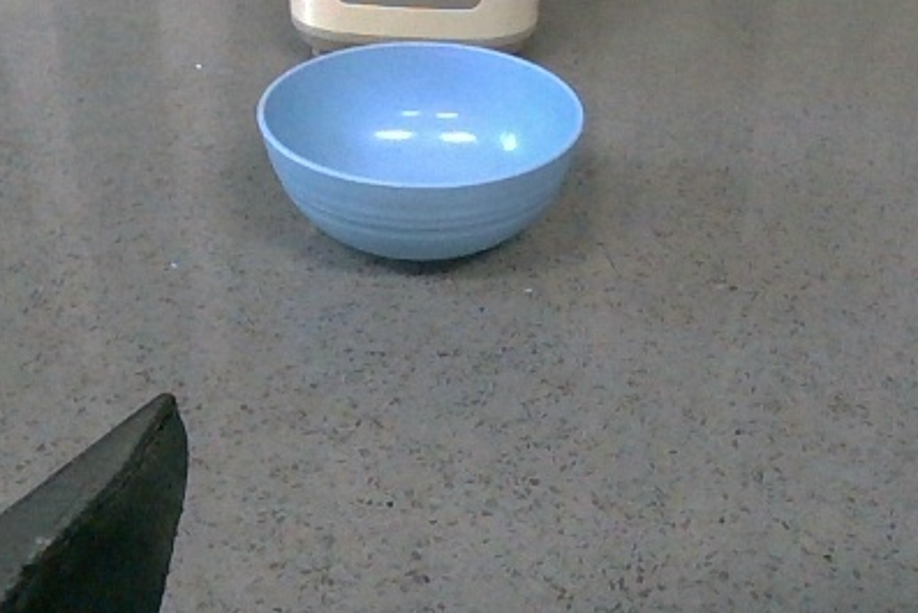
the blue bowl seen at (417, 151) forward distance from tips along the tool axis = 0.323 meters
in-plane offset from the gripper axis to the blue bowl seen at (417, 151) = left 0.036 meters, down 0.116 meters
